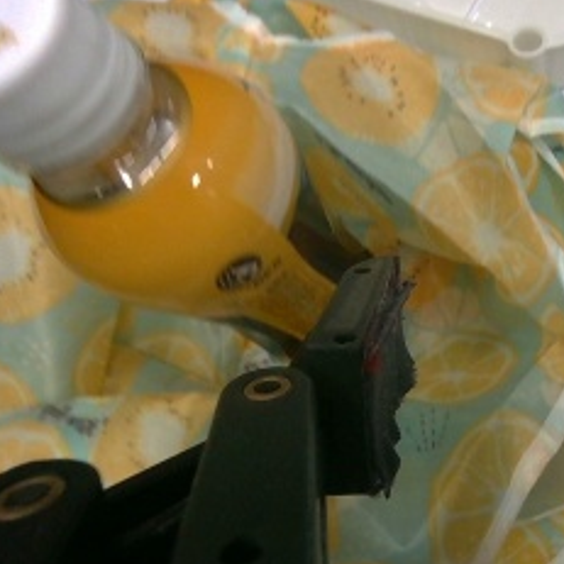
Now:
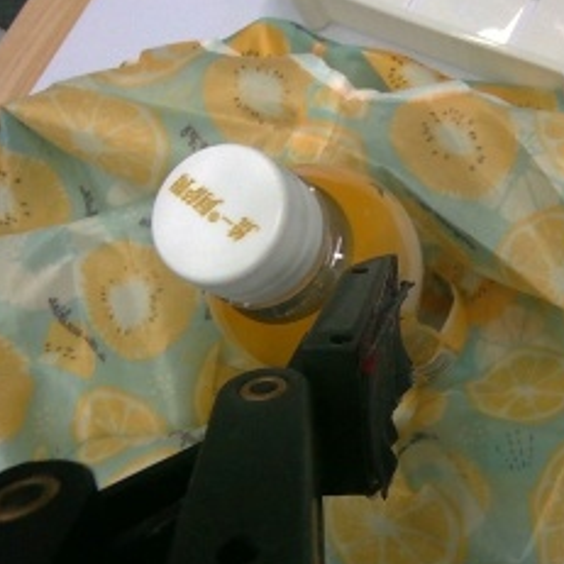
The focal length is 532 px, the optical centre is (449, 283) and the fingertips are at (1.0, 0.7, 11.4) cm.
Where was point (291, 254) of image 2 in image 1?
[70, 92]
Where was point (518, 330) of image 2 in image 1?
[454, 315]
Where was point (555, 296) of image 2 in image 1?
[478, 254]
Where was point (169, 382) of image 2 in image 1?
[45, 350]
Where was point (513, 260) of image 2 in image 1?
[432, 211]
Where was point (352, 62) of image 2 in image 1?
[275, 12]
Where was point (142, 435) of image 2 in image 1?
[7, 411]
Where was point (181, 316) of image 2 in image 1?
[66, 276]
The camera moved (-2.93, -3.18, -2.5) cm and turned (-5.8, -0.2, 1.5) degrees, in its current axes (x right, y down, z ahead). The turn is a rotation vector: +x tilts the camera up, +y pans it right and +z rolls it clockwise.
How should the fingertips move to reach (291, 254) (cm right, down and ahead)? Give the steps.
In image 1: (70, 92)
Lens distortion: small
Corrected for the turn = (70, 92) rotated by (5.8, 0.2, -1.5) degrees = (51, 40)
Disparity in x = 51 - 291 = -240 px
Pixels from centre = 51 - 449 = -398 px
Depth = (focal length * move right - pixels from centre * move ahead) / disparity = (532 * (-2.93) - (-398) * (-2.5)) / (-240) = (-1558.76 - 995) / (-240) = -2553.76 / (-240) = 10.6 cm
Right of the camera = (x - centre x) * depth / focal length = (291 - 449) * 10.6 / 532 = -3.1 cm
Down from the camera = (y - centre y) * depth / focal length = (254 - 283) * 10.6 / 532 = -0.6 cm
From the fingertips = (right, down, depth) - fingertips = (-3.1, -0.6, 10.6) - (1.0, 0.7, 11.4) = (-4.1, -1.3, -0.8) cm
Between the fingers? maybe
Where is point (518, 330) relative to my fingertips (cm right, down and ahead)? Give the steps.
In image 1: (454, 315)
Lens distortion: small
Corrected for the turn = (454, 315) rotated by (5.8, 0.2, -1.5) degrees = (456, 261)
Disparity in y = 261 - 330 = -69 px
Pixels from centre = 261 - 283 = -22 px
Depth = (focal length * move down - pixels from centre * move ahead) / disparity = (532 * (-3.18) - (-22) * (-2.5)) / (-69) = (-1691.76 - 55) / (-69) = -1746.76 / (-69) = 25.3 cm
Right of the camera = (x - centre x) * depth / focal length = (518 - 449) * 25.3 / 532 = 3.3 cm
Down from the camera = (y - centre y) * depth / focal length = (330 - 283) * 25.3 / 532 = 2.2 cm
From the fingertips = (right, down, depth) - fingertips = (3.3, 2.2, 25.3) - (1.0, 0.7, 11.4) = (2.3, 1.5, 13.9) cm
Between the fingers? no
